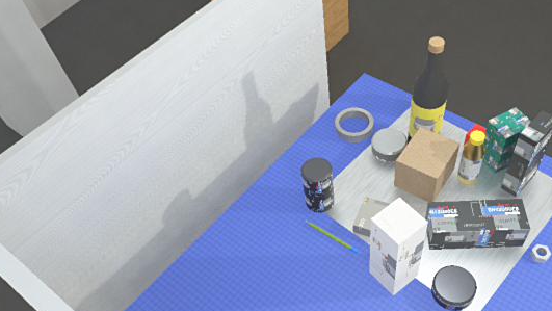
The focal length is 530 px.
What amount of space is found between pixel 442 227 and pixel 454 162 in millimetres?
206

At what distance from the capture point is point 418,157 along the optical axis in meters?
1.12

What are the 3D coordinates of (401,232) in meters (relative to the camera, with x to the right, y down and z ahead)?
(0.216, 0.132, 0.881)

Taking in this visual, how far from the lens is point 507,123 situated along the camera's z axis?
43.54 inches

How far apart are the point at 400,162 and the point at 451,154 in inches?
4.43

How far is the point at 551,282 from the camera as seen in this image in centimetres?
99.1

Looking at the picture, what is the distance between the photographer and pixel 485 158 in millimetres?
1186

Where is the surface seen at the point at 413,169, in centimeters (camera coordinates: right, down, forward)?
(29.4, 2.9, 110.4)

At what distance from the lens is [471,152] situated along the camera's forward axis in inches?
43.03

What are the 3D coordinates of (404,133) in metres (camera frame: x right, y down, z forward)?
(0.321, -0.054, 1.289)

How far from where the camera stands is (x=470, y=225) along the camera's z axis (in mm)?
1021

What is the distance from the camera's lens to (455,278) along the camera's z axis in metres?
0.99

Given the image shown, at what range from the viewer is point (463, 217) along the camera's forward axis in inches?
40.72

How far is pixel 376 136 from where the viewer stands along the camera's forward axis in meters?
1.25
